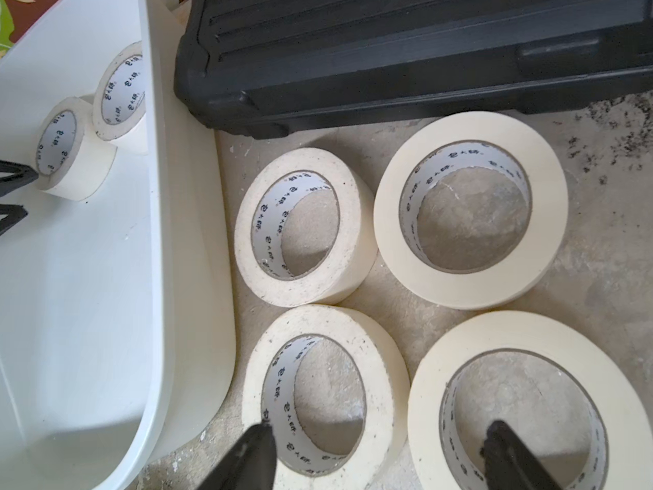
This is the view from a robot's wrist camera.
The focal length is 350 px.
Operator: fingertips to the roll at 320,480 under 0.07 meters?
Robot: no
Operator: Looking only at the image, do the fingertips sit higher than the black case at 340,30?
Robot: no
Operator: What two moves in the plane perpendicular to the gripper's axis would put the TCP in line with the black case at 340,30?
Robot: left by 0.024 meters and up by 0.104 meters
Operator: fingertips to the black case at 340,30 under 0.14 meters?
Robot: no
